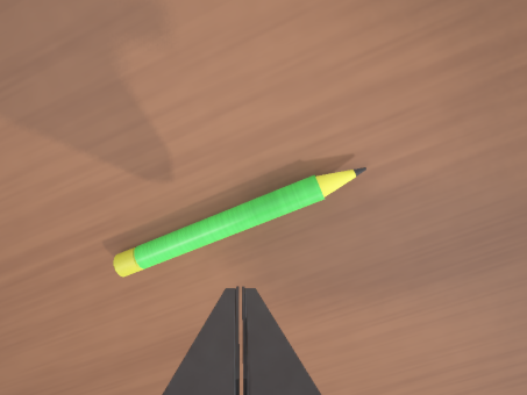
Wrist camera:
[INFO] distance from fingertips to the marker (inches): 1.5
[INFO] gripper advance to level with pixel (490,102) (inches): 1.8
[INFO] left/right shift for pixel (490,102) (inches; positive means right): 4.0
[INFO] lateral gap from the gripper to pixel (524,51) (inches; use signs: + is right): 4.3
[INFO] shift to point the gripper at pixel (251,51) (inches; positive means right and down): (0.2, -3.2)
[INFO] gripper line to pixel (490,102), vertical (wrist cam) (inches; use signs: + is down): -2.4
